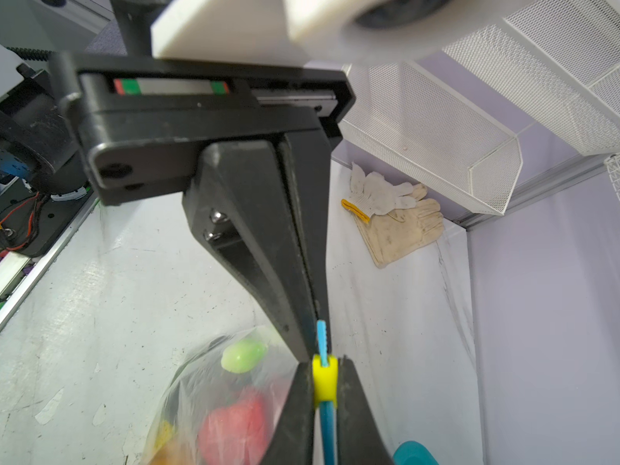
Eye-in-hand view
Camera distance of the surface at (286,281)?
0.092 meters
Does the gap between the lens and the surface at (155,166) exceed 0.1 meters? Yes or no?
no
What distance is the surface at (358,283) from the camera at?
0.482 meters
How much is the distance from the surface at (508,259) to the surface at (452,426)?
0.342 meters
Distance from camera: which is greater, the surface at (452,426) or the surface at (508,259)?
the surface at (508,259)
